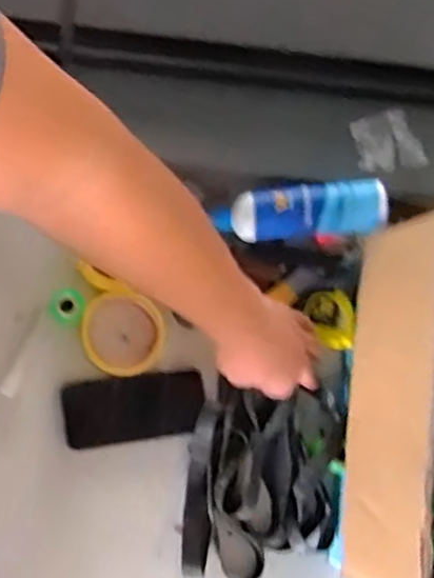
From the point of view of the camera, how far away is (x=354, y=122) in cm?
74.9

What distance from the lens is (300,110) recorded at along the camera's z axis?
73.9cm

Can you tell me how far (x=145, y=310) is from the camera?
27.63 inches

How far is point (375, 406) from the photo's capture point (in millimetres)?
640

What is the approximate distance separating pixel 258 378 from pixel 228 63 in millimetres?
347

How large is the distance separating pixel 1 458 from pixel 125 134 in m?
0.43

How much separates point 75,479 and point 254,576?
0.720 feet

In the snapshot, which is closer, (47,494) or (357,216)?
(47,494)

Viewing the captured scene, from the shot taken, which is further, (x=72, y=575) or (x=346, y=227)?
(x=346, y=227)

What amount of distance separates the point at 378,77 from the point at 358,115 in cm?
4.7

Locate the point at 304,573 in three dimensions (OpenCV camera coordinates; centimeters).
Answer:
(10.0, 33.1, 73.0)

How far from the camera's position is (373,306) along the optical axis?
2.157ft

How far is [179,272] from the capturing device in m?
0.42

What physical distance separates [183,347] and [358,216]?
24.1 centimetres

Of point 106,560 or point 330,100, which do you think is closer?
point 106,560

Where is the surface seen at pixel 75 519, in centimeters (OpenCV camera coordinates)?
(-15.5, 25.3, 65.9)

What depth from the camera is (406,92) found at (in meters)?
0.78

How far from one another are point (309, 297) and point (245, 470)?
0.21 meters

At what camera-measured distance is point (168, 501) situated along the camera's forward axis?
2.240 feet

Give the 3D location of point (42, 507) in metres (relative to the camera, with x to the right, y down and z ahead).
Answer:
(-0.189, 0.239, 0.650)

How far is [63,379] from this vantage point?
0.68 metres
